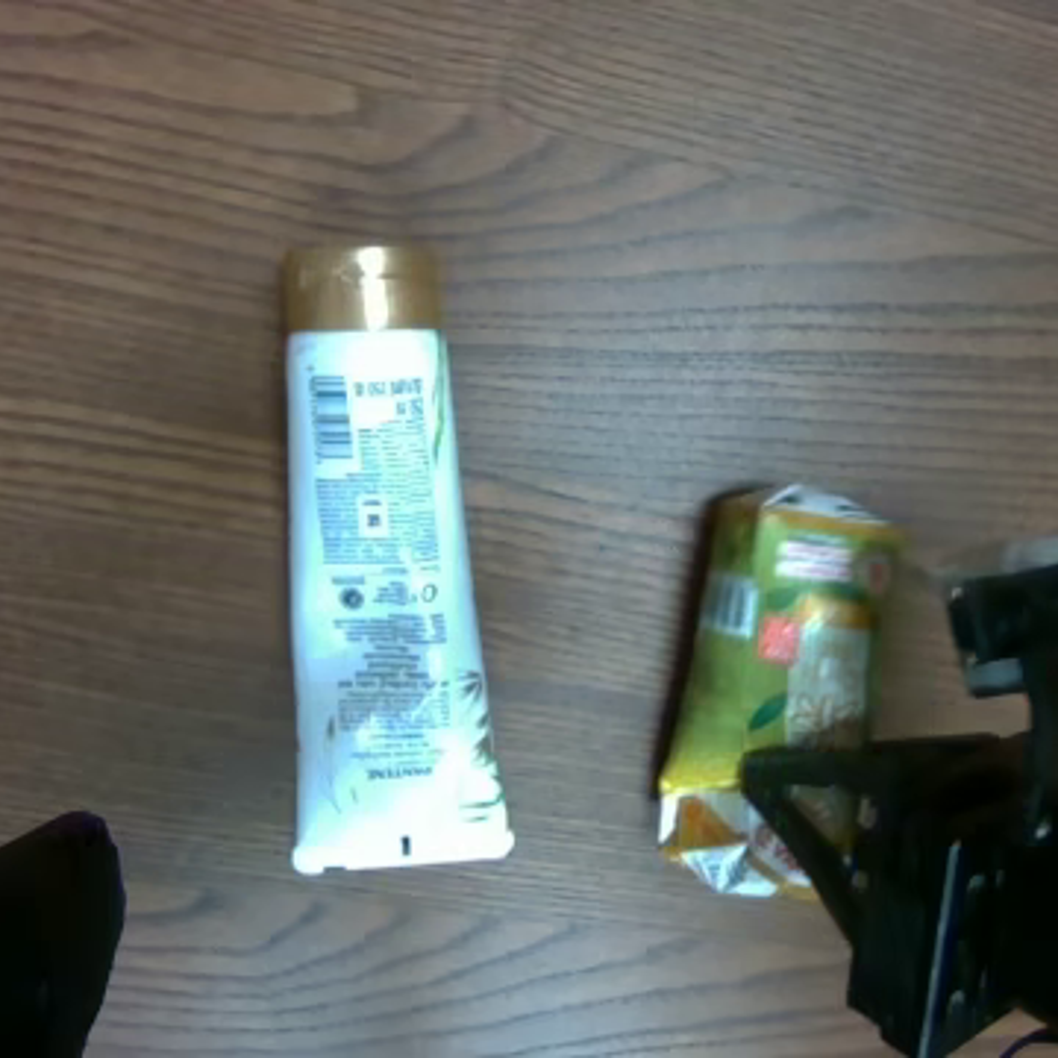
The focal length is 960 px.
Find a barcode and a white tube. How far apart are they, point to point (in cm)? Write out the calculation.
Barcode: at (727, 615), depth ≈ 32.1 cm
White tube: at (401, 789), depth ≈ 32.5 cm
Gap in the image plane ≈ 12.5 cm
Depth gap = 32.5 − 32.1 = 0.4 cm
Total distance = √(gap in the image plane² + depth gap²) = √(12.5² + 0.4²) = 12.5 cm
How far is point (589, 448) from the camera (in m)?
0.344
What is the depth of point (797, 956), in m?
0.375
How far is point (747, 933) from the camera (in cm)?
37.1
